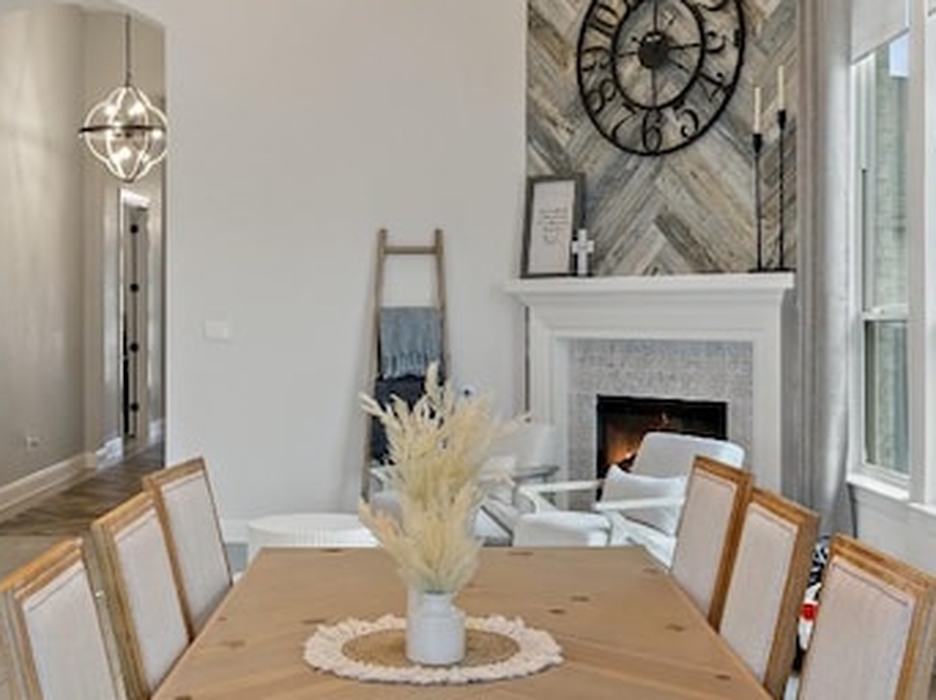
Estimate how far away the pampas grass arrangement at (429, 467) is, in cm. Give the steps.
Opposite edges: (436, 367), (436, 593)
Real size ≈ 35.0 cm
Size in pixels = 593 - 367 = 226 px
Focal length ≈ 1270 px
Depth = focal length · real size / size in pixels = 1270 · 35.0 / 226 = 196.7 cm
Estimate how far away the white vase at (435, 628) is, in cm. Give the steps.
Opposite edges: (435, 590), (435, 667)
Real size ≈ 11.8 cm
Size in pixels = 667 - 590 = 77 px
Depth = focal length · real size / size in pixels = 1270 · 11.8 / 77 = 194.6 cm
